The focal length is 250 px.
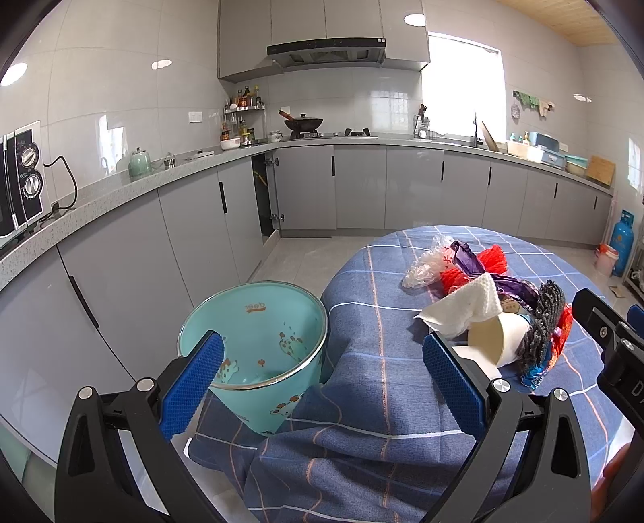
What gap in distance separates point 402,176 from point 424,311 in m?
1.62

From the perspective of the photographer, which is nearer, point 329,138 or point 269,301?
point 269,301

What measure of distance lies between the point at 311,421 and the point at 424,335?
18.1 centimetres

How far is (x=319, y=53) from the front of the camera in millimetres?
1489

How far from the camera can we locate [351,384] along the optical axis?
0.22 metres

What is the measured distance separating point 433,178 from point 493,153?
578 mm

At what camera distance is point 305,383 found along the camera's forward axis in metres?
0.29

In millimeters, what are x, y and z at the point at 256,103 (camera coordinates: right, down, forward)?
(-605, -1491, 1886)

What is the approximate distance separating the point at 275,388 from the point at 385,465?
15.2cm

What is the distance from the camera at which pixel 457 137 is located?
192.2 cm

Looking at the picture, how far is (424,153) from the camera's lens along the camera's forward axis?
156.6 cm

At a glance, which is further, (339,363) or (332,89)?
(332,89)

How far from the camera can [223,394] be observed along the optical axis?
25.7cm

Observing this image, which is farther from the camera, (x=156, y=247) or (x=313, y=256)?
(x=313, y=256)

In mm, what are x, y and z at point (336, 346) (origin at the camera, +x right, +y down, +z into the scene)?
(16, 95, 278)

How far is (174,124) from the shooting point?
125.4cm

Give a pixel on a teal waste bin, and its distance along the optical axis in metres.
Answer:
[257,354], 0.478 metres

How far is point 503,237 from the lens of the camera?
51.1cm
